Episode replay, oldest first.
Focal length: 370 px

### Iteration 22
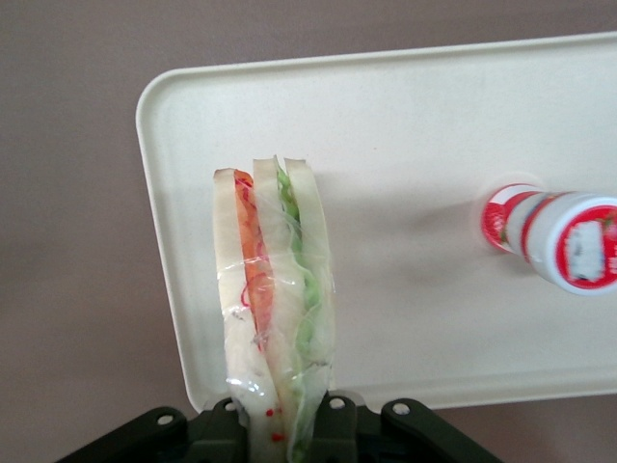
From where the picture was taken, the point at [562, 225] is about 18 cm away.
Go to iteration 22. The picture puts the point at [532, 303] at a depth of 28 cm.
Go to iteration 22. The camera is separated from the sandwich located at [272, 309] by 12 cm.

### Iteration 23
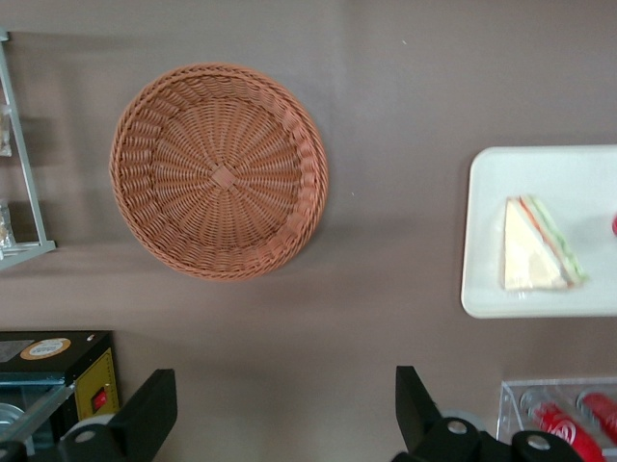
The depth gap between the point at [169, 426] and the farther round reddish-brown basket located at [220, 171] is 41 cm.
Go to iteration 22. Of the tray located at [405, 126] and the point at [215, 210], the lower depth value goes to the point at [215, 210].
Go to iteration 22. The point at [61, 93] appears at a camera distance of 25 cm.
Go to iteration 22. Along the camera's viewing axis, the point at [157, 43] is 24 cm out.
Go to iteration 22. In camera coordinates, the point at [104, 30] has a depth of 24 cm.
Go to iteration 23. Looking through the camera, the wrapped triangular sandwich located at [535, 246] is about 56 cm away.
